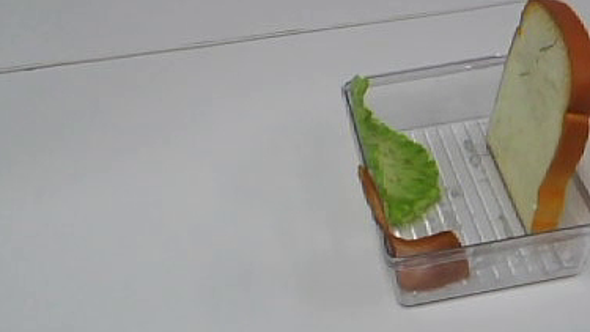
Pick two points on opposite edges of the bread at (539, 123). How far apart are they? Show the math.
True span ≈ 13.8 cm
Endpoints: (516, 210), (571, 10)
Apparent span = √((571 − 516)² + (210 − 10)²) = 207 px
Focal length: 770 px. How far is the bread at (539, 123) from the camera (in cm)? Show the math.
Distance = focal length × true span ÷ apparent span = 770 × 13.8 ÷ 207 = 51.3 cm
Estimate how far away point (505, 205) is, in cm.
54.7
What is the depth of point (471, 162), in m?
0.58
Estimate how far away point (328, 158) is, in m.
0.59
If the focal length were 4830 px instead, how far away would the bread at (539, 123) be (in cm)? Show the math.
Distance = focal length × true span ÷ apparent span = 4830 × 13.8 ÷ 207 = 322.0 cm
